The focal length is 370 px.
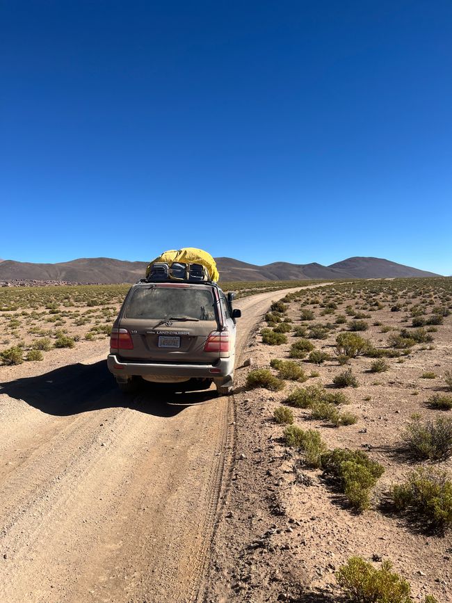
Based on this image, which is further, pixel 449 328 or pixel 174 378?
pixel 449 328

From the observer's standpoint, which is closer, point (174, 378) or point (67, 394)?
point (174, 378)

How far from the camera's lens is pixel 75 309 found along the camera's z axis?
104ft

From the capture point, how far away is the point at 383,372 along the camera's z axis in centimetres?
988

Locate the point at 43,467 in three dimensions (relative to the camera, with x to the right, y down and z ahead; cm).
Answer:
(-215, 196, 436)

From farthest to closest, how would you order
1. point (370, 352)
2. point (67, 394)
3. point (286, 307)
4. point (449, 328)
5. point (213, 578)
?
point (286, 307)
point (449, 328)
point (370, 352)
point (67, 394)
point (213, 578)

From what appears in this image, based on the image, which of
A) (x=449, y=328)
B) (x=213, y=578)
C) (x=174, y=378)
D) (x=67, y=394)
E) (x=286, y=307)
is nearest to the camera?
(x=213, y=578)

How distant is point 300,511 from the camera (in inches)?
138

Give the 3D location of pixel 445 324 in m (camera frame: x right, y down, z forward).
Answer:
(10.79, 1.13, 18.14)

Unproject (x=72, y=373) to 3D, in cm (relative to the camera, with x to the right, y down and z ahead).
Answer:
(-377, 176, 906)

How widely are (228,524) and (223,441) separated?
1.80 metres

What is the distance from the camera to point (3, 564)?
2912mm

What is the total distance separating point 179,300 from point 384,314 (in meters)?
20.6

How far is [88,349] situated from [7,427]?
24.0ft

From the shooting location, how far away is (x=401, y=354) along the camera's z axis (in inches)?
475

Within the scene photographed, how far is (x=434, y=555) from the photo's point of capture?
302 cm

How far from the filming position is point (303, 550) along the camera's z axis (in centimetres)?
297

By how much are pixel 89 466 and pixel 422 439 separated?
4368 mm

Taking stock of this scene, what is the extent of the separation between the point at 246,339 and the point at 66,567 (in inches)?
468

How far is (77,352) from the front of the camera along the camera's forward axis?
12188 millimetres

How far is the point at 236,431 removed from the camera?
552 cm

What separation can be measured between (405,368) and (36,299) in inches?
1619

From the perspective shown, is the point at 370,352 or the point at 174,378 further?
the point at 370,352
